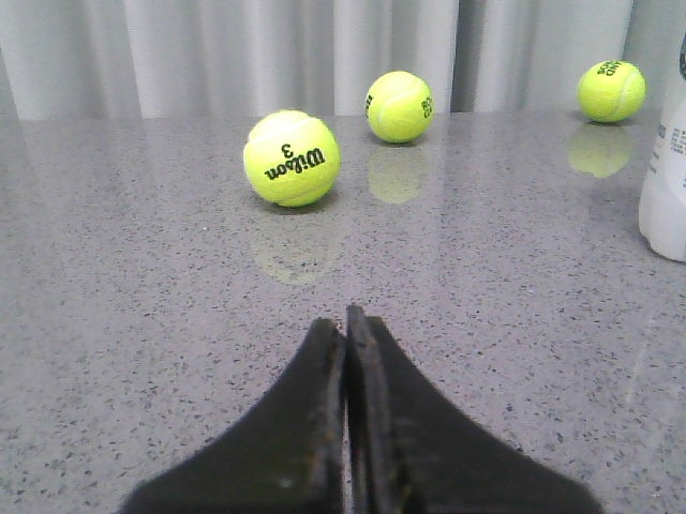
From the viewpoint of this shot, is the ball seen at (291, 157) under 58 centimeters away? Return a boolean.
True

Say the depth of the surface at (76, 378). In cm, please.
22.2 centimeters

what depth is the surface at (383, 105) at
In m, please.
0.493 meters

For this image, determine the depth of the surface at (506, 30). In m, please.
0.621 meters

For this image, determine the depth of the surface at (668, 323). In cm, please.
25.0 centimeters

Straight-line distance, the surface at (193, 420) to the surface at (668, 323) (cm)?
21.8 centimeters

